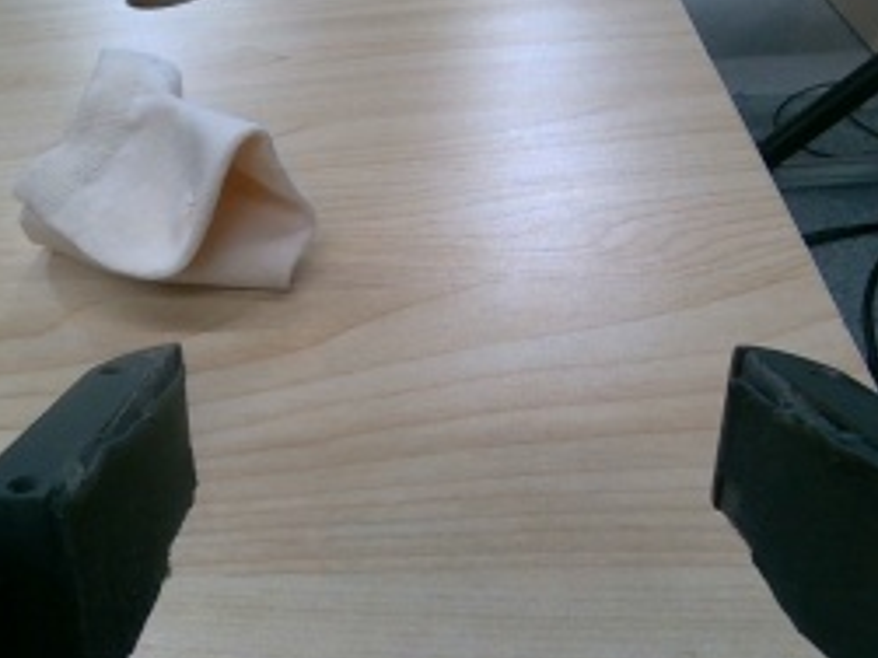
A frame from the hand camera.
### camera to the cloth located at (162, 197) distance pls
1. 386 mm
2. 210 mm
2.

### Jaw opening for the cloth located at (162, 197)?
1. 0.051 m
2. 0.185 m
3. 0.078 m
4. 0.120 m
1.

